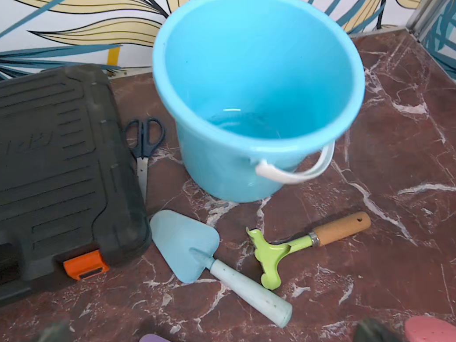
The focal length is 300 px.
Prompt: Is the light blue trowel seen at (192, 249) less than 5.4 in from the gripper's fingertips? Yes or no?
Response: no

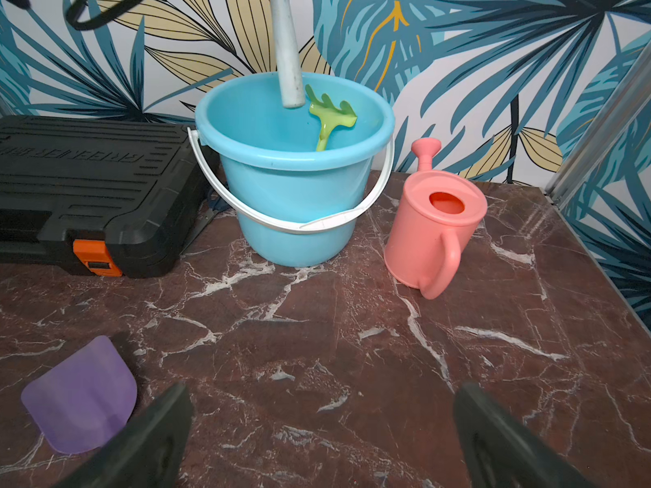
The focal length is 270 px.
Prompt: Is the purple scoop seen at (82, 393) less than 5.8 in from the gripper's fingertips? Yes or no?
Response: no

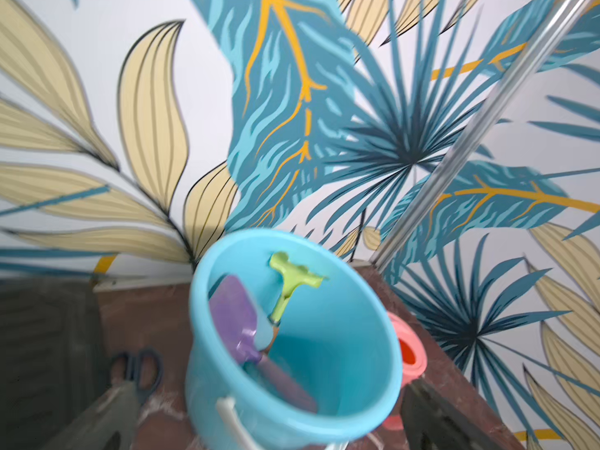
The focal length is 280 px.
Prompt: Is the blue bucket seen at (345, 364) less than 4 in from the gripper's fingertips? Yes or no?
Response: no

